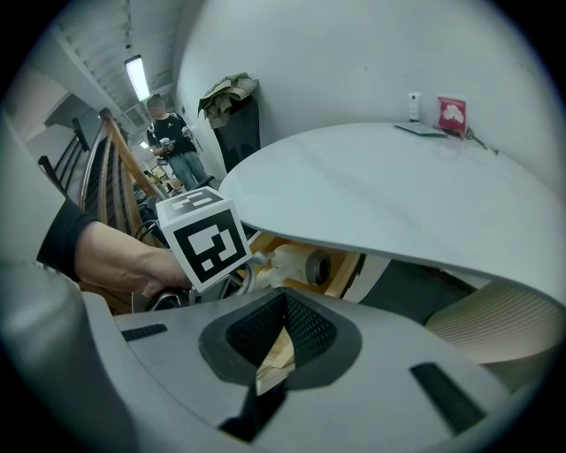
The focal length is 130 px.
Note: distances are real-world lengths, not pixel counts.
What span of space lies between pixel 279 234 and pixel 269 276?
154 millimetres

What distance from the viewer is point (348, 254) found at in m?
0.215

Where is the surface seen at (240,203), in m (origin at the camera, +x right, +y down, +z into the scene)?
(-0.059, -0.029, 0.176)

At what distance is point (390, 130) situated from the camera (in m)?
0.271

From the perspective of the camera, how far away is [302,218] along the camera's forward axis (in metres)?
0.119

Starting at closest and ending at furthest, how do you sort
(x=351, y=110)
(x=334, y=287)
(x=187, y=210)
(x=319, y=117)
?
1. (x=187, y=210)
2. (x=334, y=287)
3. (x=351, y=110)
4. (x=319, y=117)

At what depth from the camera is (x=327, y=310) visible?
0.237 ft

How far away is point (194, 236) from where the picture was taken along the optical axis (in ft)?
0.314

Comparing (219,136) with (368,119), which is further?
(219,136)

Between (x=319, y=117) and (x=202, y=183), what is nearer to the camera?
(x=319, y=117)

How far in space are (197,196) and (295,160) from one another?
188 millimetres

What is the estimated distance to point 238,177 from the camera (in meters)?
0.270

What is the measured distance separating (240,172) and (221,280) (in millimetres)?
252

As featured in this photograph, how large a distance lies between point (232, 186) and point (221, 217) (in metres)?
0.151

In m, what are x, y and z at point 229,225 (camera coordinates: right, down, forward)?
(-0.050, 0.001, 0.117)

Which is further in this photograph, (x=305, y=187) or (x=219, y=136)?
(x=219, y=136)

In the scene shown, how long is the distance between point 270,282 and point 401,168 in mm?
272

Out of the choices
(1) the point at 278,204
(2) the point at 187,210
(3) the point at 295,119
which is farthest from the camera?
(3) the point at 295,119

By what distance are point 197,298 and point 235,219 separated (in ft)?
0.290

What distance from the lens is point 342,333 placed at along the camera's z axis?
0.051 meters

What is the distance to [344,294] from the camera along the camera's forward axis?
0.843 ft

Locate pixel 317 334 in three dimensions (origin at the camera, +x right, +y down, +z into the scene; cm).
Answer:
(2.0, 6.8, 6.7)

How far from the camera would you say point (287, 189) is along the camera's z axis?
0.165 meters
